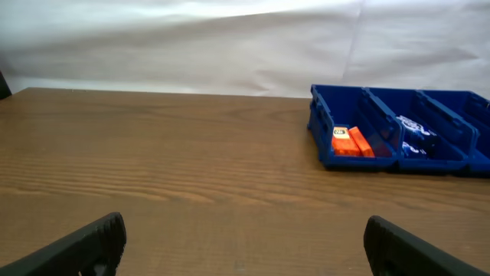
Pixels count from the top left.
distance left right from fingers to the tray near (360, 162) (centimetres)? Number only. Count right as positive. +16.1
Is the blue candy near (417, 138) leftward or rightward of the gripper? right
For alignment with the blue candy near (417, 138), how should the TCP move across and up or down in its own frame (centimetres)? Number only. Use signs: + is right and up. [+25.6, -9.5]
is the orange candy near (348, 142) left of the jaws No.
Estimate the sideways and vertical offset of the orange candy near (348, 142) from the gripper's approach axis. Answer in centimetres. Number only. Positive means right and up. [+15.2, -10.4]
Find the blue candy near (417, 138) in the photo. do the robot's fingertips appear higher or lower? Lower.
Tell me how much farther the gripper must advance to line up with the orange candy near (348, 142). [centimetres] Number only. 28.4
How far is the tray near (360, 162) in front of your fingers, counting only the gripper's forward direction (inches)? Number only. 9.8
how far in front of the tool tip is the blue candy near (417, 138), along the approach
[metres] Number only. 0.286
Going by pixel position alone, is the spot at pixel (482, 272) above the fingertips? No.
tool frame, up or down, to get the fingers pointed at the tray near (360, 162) down
